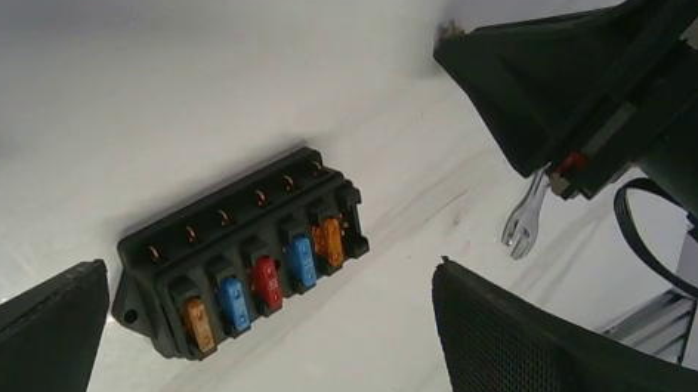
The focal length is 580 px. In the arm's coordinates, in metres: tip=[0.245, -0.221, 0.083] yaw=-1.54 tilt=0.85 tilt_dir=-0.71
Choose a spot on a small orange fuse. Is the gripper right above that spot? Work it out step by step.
Small orange fuse: at (326, 235)
Going straight down, the gripper lands at: (122, 199)
Gap right in the image ~ 0.065 m
Gap up in the image ~ -0.018 m
Image right, in the arm's axes = (cos(yaw), sin(yaw)) = (cos(-1.54), sin(-1.54)) = (0.031, -1.000)
Image up, in the arm's axes = (-sin(yaw), cos(yaw)) = (1.000, 0.031)
Move = gap right * image right + gap up * image up = 0.065 * (0.031, -1.000) + (-0.018) * (1.000, 0.031) = (-0.016, -0.066) m
Target = tip + move = (0.245, -0.221) + (-0.016, -0.066) = (0.229, -0.287) m
Length of the move = sqrt((-0.016)**2 + (-0.066)**2) = 0.068 m
Lined up (within 0.02 m)? 0.068 >= 0.02, so no
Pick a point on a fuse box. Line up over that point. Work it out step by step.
Fuse box: at (218, 265)
Going straight down, the gripper lands at: (122, 199)
Gap right in the image ~ 0.020 m
Gap up in the image ~ -0.021 m
Image right, in the arm's axes = (cos(yaw), sin(yaw)) = (cos(-1.54), sin(-1.54)) = (0.031, -1.000)
Image up, in the arm's axes = (-sin(yaw), cos(yaw)) = (1.000, 0.031)
Move = gap right * image right + gap up * image up = 0.020 * (0.031, -1.000) + (-0.021) * (1.000, 0.031) = (-0.020, -0.021) m
Target = tip + move = (0.245, -0.221) + (-0.020, -0.021) = (0.225, -0.242) m
Length of the move = sqrt((-0.020)**2 + (-0.021)**2) = 0.029 m
Lined up before the move (within 0.02 m)? 0.029 >= 0.02, so no
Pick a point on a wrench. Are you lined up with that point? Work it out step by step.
Wrench: at (521, 232)
Going straight down, the gripper lands at: (122, 199)
Gap right in the image ~ 0.268 m
Gap up in the image ~ -0.070 m
Image right, in the arm's axes = (cos(yaw), sin(yaw)) = (cos(-1.54), sin(-1.54)) = (0.031, -1.000)
Image up, in the arm's axes = (-sin(yaw), cos(yaw)) = (1.000, 0.031)
Move = gap right * image right + gap up * image up = 0.268 * (0.031, -1.000) + (-0.070) * (1.000, 0.031) = (-0.062, -0.270) m
Target = tip + move = (0.245, -0.221) + (-0.062, -0.270) = (0.183, -0.491) m
Length of the move = sqrt((-0.062)**2 + (-0.270)**2) = 0.277 m
Lined up (within 0.02 m)? 0.277 >= 0.02, so no
